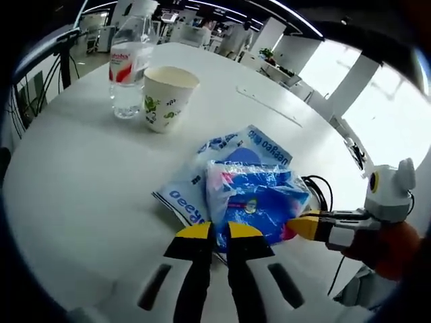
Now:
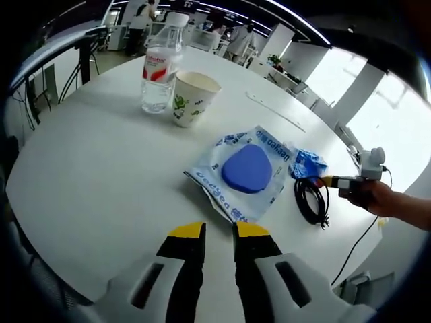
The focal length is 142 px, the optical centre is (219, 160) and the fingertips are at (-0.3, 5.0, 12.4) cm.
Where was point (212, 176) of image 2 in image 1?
[192, 193]
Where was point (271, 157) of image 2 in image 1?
[266, 162]
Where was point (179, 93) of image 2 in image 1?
[148, 93]
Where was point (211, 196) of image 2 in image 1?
[187, 222]
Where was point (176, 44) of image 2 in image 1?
[142, 36]
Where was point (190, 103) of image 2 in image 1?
[162, 104]
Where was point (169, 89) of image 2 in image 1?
[141, 89]
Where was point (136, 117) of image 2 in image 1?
[107, 125]
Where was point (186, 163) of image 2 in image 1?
[161, 178]
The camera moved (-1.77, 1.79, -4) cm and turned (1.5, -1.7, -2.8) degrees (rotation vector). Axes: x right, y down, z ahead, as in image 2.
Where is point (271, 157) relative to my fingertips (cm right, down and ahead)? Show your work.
Same point in image 1: (266, 162)
Lens distortion: small
With the camera's turn undone = (266, 162) rotated by (-1.5, 1.7, 2.8) degrees = (271, 168)
Parallax in y = 168 − 157 = 11 px
Pixels from centre = 168 − 160 = 8 px
Depth = (focal length × move down − pixels from centre × move ahead) / parallax = (142 × 1.79 − 8 × (-4)) / 11 = (254.18 − (-32)) / 11 = 286.18 / 11 = 26.0 cm
Right of the camera ≈ 9.8 cm
Down from the camera ≈ -0.5 cm
From the fingertips = (right, down, depth) − fingertips = (9.8, -0.5, 26.0) − (-0.3, 5.0, 12.4) = (10.1, -5.5, 13.6) cm
Between the fingers? no
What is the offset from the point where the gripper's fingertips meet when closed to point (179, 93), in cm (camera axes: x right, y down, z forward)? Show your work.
Same point in image 1: (148, 93)
Lens distortion: too large to triangulate
Depth by eye ≈ 18.6 cm
Right of the camera ≈ -5.9 cm
Down from the camera ≈ -9.9 cm
From the fingertips = (right, down, depth) − fingertips = (-5.9, -9.9, 18.6) − (-0.3, 5.0, 12.4) = (-5.6, -14.9, 6.2) cm
Between the fingers? no
